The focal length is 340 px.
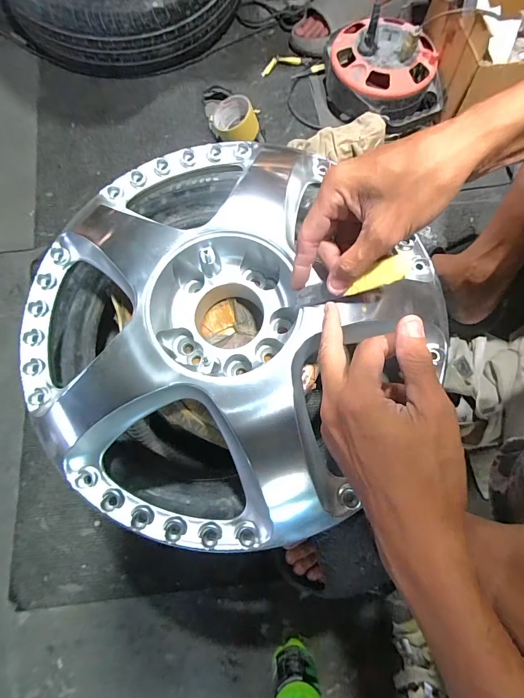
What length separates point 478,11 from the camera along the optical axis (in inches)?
21.96

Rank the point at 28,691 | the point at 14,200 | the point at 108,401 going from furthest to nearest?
the point at 14,200 > the point at 28,691 > the point at 108,401

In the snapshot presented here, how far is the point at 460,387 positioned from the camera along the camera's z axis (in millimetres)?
530

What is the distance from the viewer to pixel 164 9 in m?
0.676

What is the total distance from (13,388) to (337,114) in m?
0.847

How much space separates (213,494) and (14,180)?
0.757 m

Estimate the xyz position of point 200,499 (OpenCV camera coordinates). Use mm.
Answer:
(-68, 168, 379)

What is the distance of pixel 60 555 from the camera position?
50.6 centimetres

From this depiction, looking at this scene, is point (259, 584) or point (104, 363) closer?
point (104, 363)

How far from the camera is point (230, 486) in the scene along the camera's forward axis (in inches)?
15.56

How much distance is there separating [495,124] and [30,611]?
75.0cm

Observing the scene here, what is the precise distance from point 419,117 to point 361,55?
0.160 meters

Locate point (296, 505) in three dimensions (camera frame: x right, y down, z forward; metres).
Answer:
(0.036, 0.164, 0.356)

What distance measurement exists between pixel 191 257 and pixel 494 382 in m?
0.489

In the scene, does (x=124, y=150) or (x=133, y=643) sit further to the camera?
(x=124, y=150)

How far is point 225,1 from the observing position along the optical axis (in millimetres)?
740

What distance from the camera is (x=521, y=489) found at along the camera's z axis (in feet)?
1.118

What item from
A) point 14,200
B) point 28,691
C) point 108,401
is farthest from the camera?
point 14,200

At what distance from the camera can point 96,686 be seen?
0.461m

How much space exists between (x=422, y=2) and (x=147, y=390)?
3.702 feet

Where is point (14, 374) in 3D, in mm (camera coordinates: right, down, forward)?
(-430, 45, 589)

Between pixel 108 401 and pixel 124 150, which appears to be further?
pixel 124 150

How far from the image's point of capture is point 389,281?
277mm
